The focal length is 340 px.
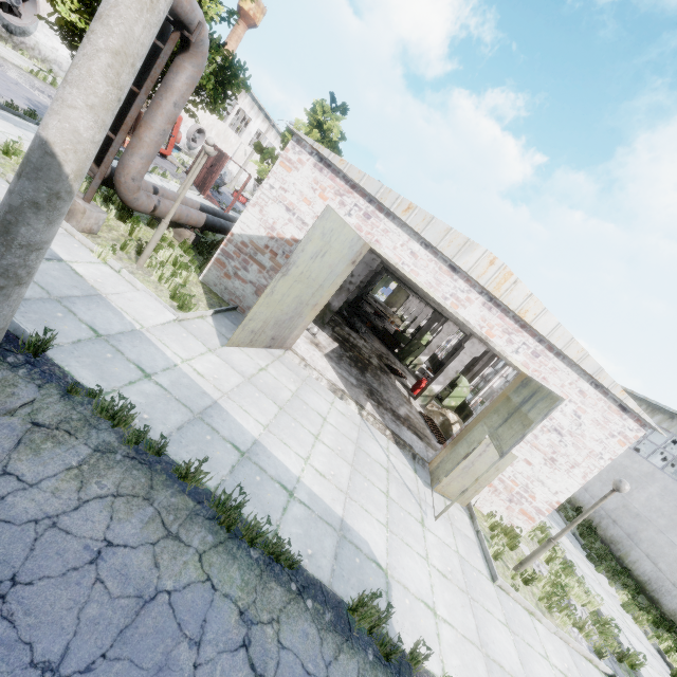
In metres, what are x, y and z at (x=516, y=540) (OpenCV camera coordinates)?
(5.11, 5.78, 9.71)

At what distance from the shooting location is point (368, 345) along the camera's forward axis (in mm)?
19047

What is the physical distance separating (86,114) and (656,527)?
82.1 feet

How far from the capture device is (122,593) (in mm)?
3018

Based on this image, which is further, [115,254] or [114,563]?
[115,254]

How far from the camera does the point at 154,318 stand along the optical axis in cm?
686

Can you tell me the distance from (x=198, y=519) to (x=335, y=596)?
2.10 metres

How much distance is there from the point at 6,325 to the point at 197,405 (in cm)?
263

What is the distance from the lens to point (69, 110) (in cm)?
305

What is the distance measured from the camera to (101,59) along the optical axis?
2961mm

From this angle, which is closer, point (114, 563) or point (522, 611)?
point (114, 563)

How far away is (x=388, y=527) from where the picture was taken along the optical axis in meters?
6.50

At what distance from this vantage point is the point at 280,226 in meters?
9.73

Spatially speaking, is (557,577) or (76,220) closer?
(76,220)

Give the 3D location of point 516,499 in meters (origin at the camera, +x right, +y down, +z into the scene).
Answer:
(5.33, 4.82, 10.12)

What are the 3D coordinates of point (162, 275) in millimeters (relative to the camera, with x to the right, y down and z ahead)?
(-4341, -1551, 8344)

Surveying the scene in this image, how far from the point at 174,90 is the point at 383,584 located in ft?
34.7

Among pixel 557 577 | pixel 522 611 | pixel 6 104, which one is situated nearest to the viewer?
pixel 522 611

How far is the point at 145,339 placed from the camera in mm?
6207

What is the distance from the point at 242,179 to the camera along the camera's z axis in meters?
49.6

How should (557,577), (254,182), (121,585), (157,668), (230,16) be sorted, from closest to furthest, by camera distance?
1. (157,668)
2. (121,585)
3. (230,16)
4. (557,577)
5. (254,182)

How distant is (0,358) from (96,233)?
5.32m

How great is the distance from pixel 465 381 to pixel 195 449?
53.3 feet
